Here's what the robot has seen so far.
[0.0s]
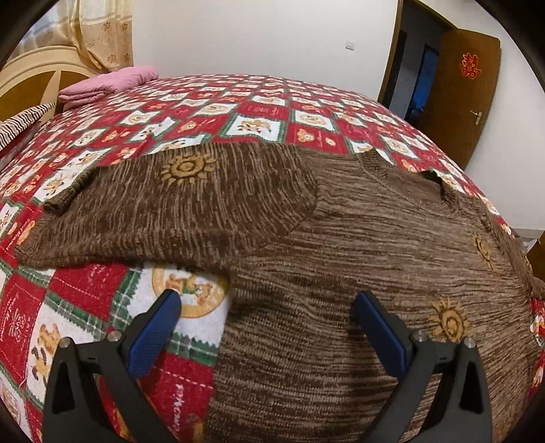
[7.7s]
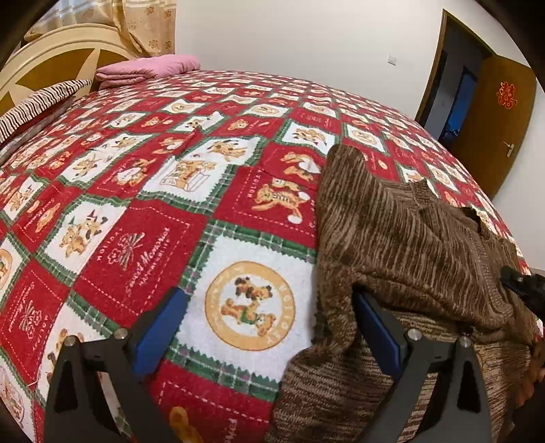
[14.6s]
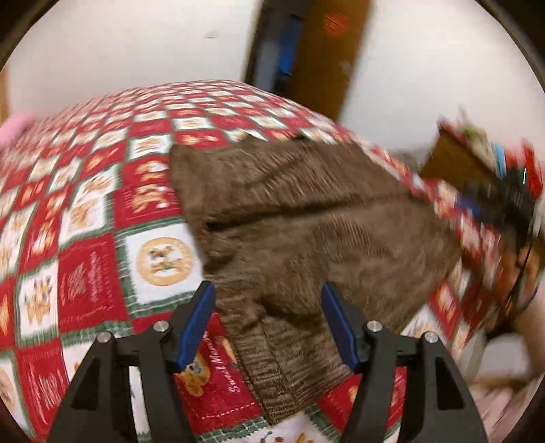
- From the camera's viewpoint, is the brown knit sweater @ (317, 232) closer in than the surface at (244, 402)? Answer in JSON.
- {"result": false}
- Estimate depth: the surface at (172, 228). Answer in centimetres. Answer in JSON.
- {"result_cm": 19.6}
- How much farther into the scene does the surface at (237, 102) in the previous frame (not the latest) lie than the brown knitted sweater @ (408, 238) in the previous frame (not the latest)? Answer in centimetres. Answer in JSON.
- {"result_cm": 25.3}
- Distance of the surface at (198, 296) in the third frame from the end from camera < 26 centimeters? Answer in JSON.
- {"result": true}
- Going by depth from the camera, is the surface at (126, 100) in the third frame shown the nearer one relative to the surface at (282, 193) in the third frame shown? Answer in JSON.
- {"result": false}
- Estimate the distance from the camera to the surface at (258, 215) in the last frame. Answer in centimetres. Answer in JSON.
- {"result_cm": 22.3}
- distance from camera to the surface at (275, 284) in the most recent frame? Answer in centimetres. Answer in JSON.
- {"result_cm": 17.6}
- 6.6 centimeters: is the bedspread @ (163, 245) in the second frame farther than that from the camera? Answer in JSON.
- {"result": true}
